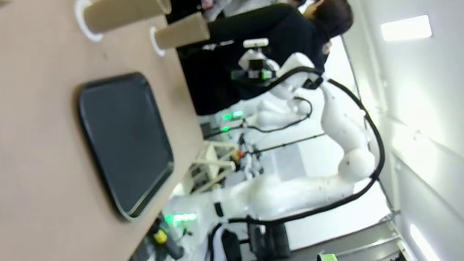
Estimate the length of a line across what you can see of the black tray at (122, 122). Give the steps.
Real size ≈ 26.5 cm
Opposite edges: (107, 78), (148, 201)
Size in the image = √((148 − 107)² + (201 − 78)²) = 130 px
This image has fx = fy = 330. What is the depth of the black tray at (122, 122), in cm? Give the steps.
Depth = focal length × real size / size in the image = 330 × 26.5 / 130 = 67.3 cm
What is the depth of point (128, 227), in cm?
57.2
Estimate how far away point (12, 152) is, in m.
0.350
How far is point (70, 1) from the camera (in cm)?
53.8
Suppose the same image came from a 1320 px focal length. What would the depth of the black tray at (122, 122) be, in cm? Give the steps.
Depth = focal length × real size / size in the image = 1320 × 26.5 / 130 = 269.1 cm
